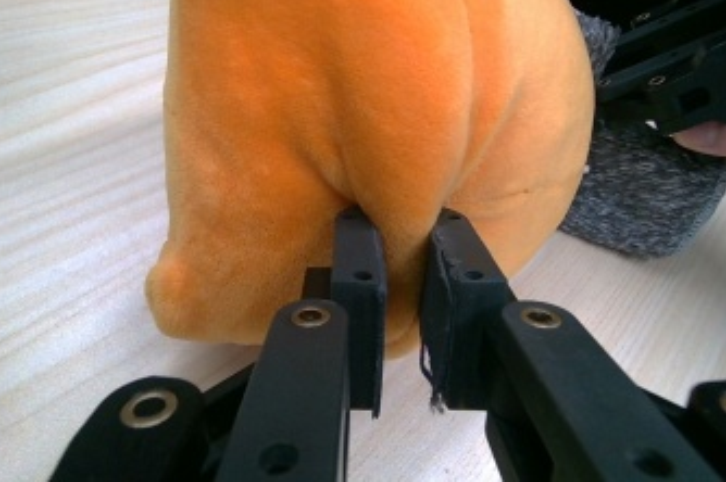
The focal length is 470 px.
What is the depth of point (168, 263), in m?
0.107
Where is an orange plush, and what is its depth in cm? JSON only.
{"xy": [364, 100], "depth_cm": 9.5}
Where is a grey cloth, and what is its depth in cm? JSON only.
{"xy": [642, 194], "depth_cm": 19.9}
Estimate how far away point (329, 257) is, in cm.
10.5
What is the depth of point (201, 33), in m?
0.088
